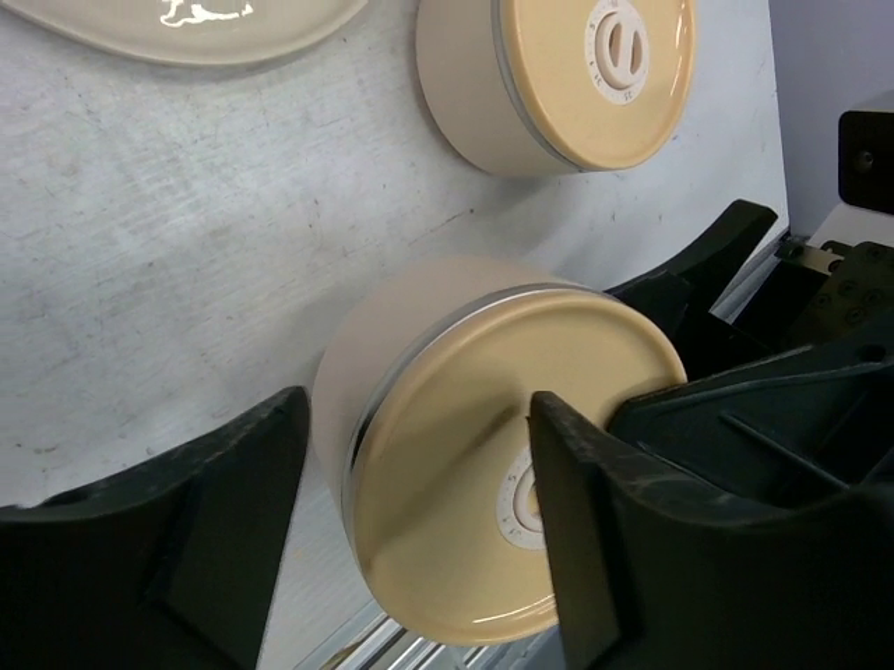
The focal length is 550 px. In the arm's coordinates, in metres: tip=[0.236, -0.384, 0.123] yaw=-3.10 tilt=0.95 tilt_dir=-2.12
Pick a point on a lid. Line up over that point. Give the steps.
Lid: pixel (449, 533)
Spot straight below the gripper: (416, 401)
Gap right in the image ≈ 0.009 m
Gap up in the image ≈ -0.040 m
Image right, in the arm's axes = (cos(yaw), sin(yaw)) = (cos(-3.10), sin(-3.10)) = (-0.999, -0.042)
Image up, in the arm's axes = (-sin(yaw), cos(yaw)) = (0.042, -0.999)
Move = gap right × image right + gap up × image up = 0.009 × (-0.999, -0.042) + (-0.040) × (0.042, -0.999) = (-0.011, 0.040) m
Goal = tip + move = (0.236, -0.384) + (-0.011, 0.040) = (0.225, -0.344) m
Length of the move = √((-0.011)² + 0.040²) = 0.041 m
Lined up already (within 0.02 m)? 0.041 ≥ 0.02, so no
